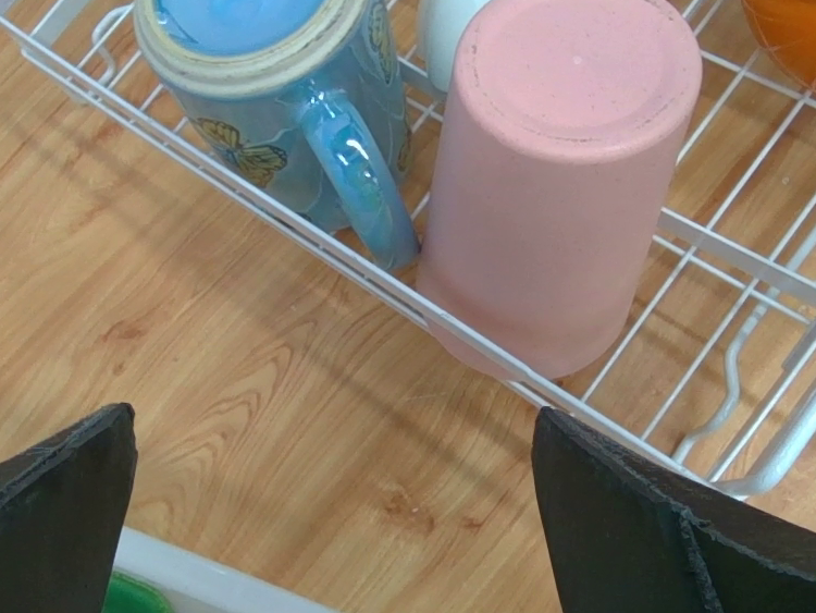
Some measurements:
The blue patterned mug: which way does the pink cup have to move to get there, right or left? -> left
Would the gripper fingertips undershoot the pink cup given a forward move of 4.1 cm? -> yes
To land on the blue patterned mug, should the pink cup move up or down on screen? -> up
